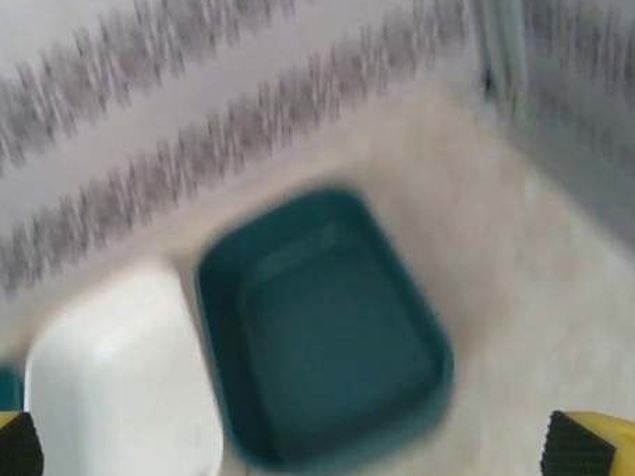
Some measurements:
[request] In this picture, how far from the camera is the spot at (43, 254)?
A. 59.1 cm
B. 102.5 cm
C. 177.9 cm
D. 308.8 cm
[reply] A
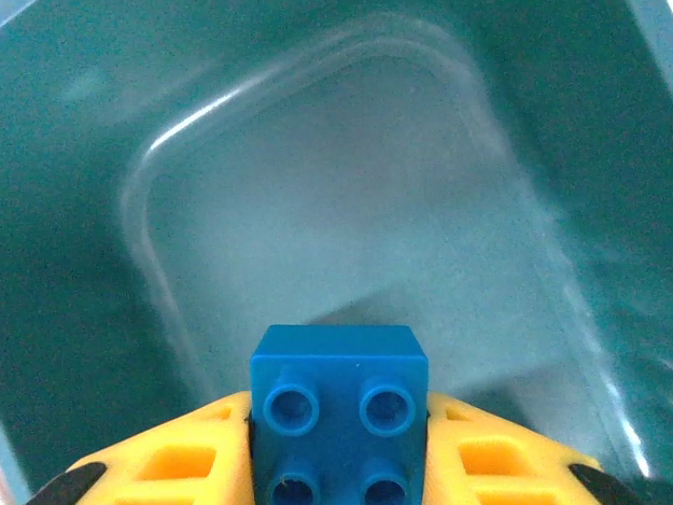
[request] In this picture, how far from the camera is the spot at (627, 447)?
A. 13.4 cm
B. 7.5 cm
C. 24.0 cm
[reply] A
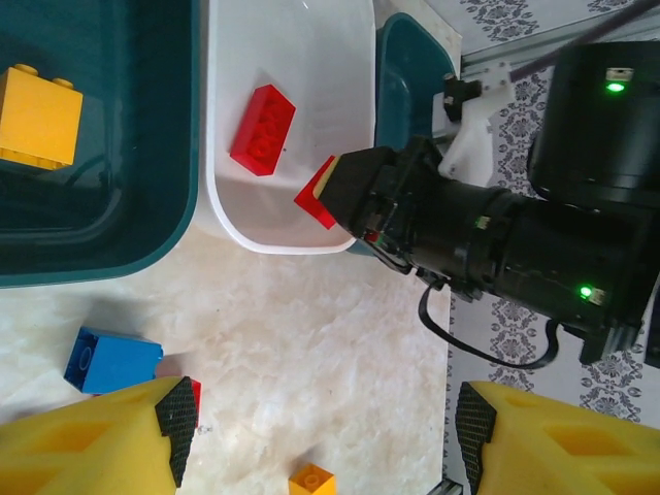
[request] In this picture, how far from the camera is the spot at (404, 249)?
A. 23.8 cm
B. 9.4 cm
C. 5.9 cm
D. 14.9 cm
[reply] A
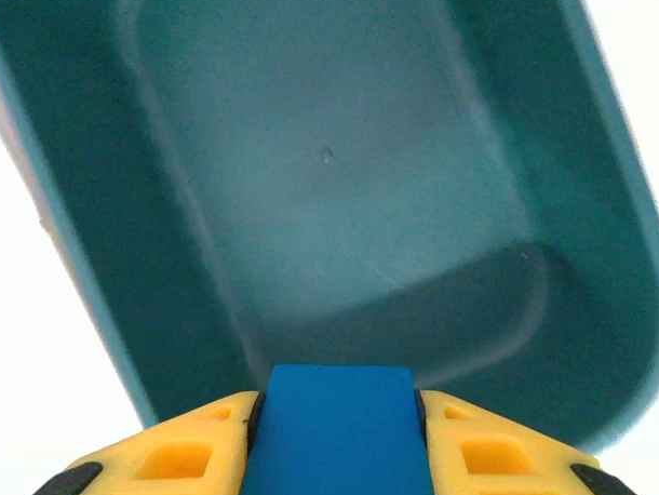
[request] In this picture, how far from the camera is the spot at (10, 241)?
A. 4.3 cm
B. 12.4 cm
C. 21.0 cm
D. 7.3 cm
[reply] C
